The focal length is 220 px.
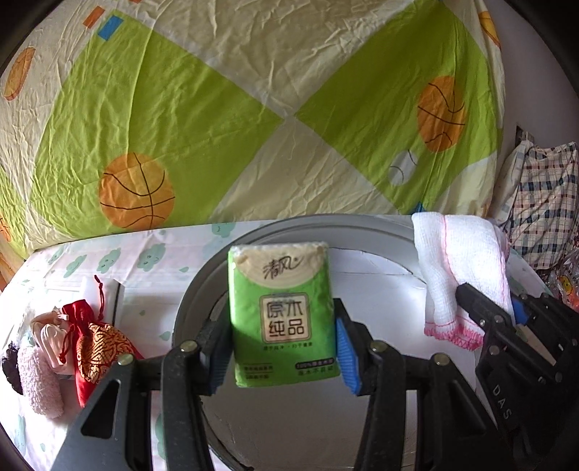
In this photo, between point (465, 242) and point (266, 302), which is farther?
point (465, 242)

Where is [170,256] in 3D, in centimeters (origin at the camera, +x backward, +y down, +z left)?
(-29.4, 1.3, 16.4)

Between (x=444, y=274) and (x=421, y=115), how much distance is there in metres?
0.317

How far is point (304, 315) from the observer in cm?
9.4

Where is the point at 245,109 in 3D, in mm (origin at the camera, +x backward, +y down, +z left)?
(-245, -181, 49)

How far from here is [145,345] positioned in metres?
0.172

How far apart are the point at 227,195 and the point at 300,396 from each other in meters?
0.295

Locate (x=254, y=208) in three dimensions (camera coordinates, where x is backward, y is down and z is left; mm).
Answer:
(-362, -66, 48)

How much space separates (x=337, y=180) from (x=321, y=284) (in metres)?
0.291

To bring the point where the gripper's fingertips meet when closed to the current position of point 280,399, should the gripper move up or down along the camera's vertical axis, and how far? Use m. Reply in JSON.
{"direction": "down", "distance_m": 0.076}

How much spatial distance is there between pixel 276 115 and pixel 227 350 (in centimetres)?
28.3

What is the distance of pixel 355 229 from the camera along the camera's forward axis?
0.251 meters

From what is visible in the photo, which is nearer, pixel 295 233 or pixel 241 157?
pixel 295 233

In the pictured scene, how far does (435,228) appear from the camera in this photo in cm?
13.3

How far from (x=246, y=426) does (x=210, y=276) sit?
4.90 inches

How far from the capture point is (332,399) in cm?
13.4

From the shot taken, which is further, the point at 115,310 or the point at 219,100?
the point at 219,100

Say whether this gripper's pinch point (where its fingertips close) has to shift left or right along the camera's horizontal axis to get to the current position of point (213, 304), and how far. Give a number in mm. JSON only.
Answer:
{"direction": "left", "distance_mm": 62}

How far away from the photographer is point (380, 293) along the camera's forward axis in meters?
0.220

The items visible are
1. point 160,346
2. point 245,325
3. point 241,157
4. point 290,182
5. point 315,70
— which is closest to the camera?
point 245,325

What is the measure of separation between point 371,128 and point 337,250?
0.694 ft

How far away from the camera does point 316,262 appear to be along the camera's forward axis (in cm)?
10.1

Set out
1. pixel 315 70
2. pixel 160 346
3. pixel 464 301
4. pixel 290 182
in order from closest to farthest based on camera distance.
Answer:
1. pixel 464 301
2. pixel 160 346
3. pixel 315 70
4. pixel 290 182

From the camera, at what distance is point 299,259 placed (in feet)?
0.329

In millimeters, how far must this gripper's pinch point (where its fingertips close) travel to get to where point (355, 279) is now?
139

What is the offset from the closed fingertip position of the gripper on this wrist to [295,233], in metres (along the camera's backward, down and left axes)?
(-0.115, -0.051, -0.014)

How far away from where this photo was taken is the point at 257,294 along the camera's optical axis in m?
0.095
